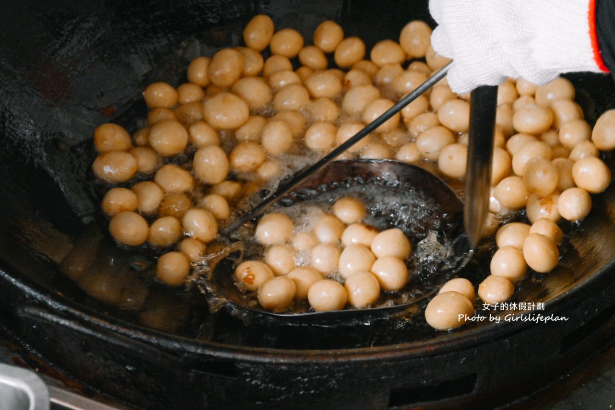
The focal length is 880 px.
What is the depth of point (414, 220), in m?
0.84
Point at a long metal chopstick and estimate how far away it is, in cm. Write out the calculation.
Pixel: (338, 150)
Opposite edges: (224, 235), (451, 63)
Size in pixels = √((451 − 224)² + (235 − 63)²) = 285 px
Real size ≈ 25.7 cm
Depth = focal length × real size / size in pixels = 880 × 25.7 / 285 = 79.4 cm
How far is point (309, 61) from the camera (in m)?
0.99
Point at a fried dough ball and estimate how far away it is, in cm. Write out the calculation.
Pixel: (448, 310)
Opposite edges: (425, 317), (472, 304)
Size in pixels = √((472 − 425)² + (317 − 304)²) = 49 px
Real size ≈ 3.9 cm
Depth = focal length × real size / size in pixels = 880 × 3.9 / 49 = 70.0 cm
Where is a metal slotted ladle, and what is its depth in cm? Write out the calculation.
Pixel: (385, 210)
Opposite edges: (208, 298), (489, 163)
Size in pixels = √((489 − 208)² + (298 − 163)²) = 312 px
Real size ≈ 28.7 cm
Depth = focal length × real size / size in pixels = 880 × 28.7 / 312 = 80.9 cm
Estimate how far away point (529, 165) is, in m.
0.81
